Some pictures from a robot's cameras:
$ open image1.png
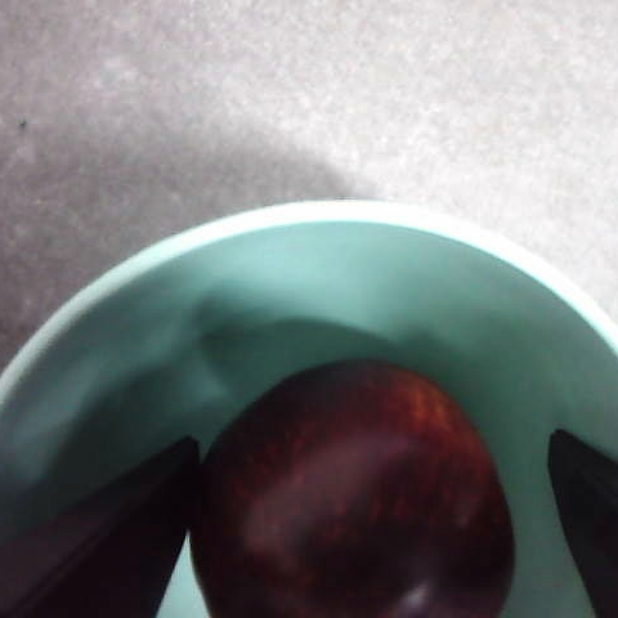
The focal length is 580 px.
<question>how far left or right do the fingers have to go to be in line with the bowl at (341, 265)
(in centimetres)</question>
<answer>0.8 centimeters to the left.</answer>
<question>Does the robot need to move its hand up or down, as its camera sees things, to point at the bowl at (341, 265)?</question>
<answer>Up.</answer>
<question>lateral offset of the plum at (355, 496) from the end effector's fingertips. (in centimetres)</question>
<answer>0.4 centimeters to the left.</answer>
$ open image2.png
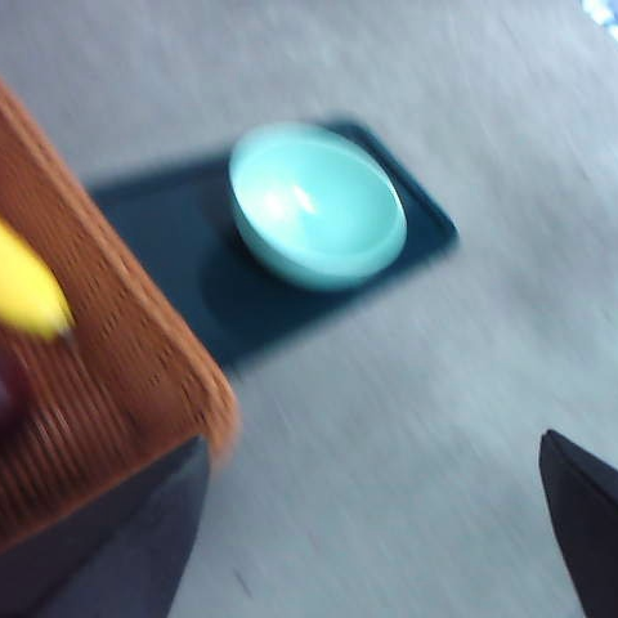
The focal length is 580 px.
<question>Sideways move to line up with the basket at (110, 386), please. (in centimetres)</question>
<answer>14.6 centimeters to the left.</answer>
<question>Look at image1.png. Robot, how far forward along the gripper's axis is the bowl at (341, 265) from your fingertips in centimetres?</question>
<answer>1.4 centimeters.</answer>
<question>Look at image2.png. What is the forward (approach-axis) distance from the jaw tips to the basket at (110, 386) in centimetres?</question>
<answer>17.9 centimeters.</answer>
